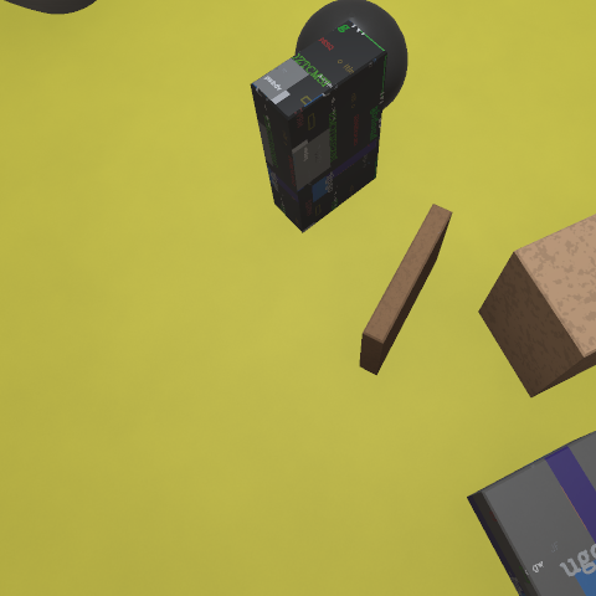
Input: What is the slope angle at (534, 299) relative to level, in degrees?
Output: roughly 90 degrees
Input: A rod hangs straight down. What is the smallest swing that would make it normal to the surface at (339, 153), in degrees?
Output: roughly 90 degrees
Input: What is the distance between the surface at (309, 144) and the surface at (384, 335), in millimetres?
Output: roughly 82 millimetres
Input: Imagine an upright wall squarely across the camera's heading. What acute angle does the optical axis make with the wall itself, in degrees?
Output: roughly 23 degrees
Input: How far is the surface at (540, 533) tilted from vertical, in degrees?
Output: roughly 90 degrees
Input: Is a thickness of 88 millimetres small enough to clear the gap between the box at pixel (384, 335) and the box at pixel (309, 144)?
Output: no
